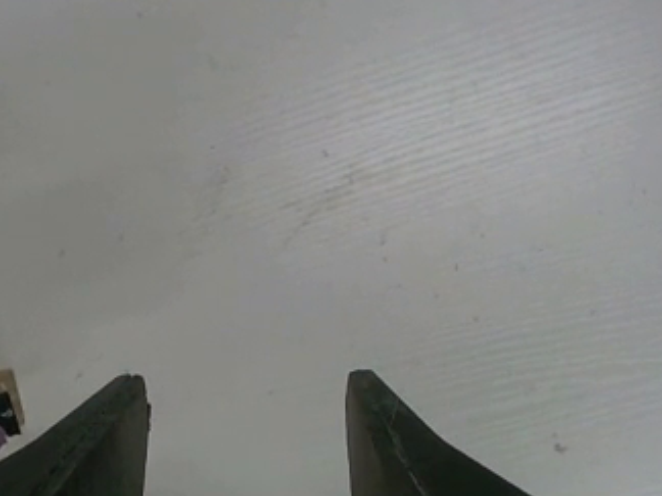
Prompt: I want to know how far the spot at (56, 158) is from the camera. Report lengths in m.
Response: 0.414 metres

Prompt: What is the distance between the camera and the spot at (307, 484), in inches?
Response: 15.5 inches

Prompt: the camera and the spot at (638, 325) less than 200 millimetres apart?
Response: No

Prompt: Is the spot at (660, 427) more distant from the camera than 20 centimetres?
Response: Yes

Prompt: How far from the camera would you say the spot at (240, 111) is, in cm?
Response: 41.1 centimetres

